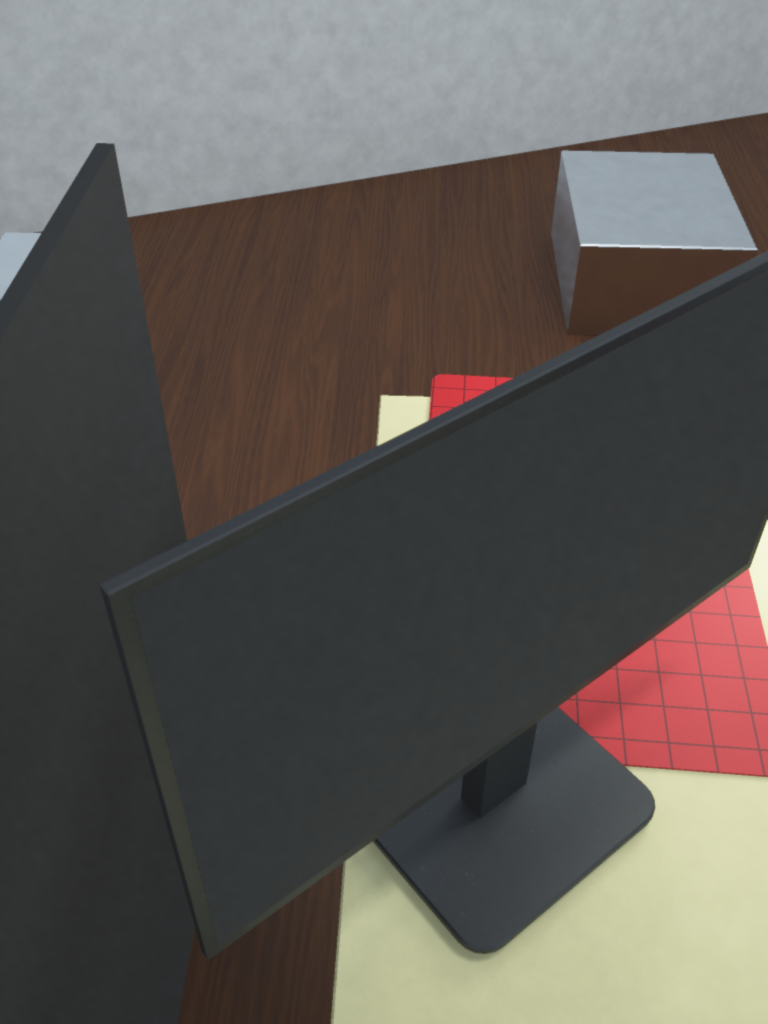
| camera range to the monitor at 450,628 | 61.9 centimeters |
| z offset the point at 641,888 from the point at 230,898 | 19.8 centimeters |
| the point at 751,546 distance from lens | 88.8 centimeters |
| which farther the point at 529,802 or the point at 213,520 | the point at 213,520 |
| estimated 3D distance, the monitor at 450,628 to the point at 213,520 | 185.5 centimeters |
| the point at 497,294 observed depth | 317.7 centimeters |
